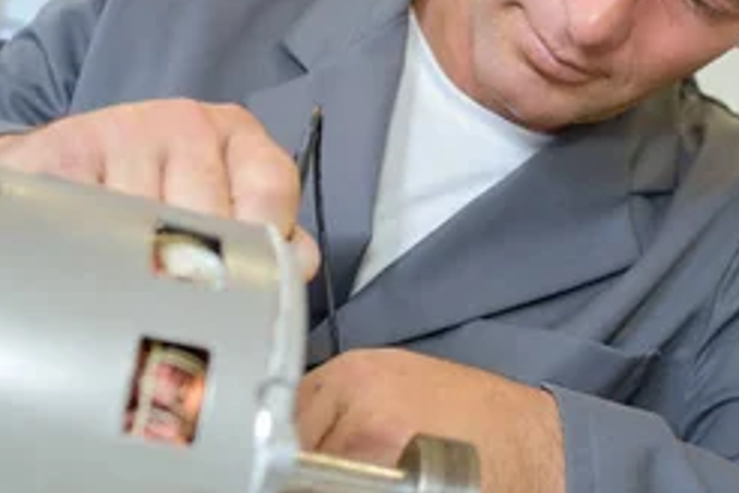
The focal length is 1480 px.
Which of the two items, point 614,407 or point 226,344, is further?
point 614,407

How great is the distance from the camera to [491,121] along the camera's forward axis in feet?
3.84

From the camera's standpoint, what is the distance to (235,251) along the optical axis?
560mm

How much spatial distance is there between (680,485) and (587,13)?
0.35m

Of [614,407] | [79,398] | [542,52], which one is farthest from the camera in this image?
[542,52]

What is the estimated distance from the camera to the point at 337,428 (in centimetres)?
74

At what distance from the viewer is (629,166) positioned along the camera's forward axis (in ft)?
3.78

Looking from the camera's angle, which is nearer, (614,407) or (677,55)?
(614,407)

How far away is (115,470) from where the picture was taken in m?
0.50

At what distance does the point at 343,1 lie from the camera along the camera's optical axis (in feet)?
3.92

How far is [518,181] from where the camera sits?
1107 mm

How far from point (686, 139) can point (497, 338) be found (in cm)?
28

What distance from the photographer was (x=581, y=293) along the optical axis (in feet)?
3.64

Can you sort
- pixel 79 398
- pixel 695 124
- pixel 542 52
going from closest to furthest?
pixel 79 398
pixel 542 52
pixel 695 124

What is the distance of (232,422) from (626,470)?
0.33 meters

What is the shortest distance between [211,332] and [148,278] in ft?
0.10

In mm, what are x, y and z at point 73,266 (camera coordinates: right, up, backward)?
(-102, -7, -523)

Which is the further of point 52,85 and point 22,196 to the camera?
point 52,85

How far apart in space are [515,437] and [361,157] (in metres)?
0.38

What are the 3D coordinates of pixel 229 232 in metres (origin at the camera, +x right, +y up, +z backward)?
(-0.05, 0.01, -0.57)

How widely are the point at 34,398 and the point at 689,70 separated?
0.73 metres

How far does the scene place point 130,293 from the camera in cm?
52

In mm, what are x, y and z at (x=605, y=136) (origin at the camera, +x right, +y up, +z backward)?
(188, 87, -1168)
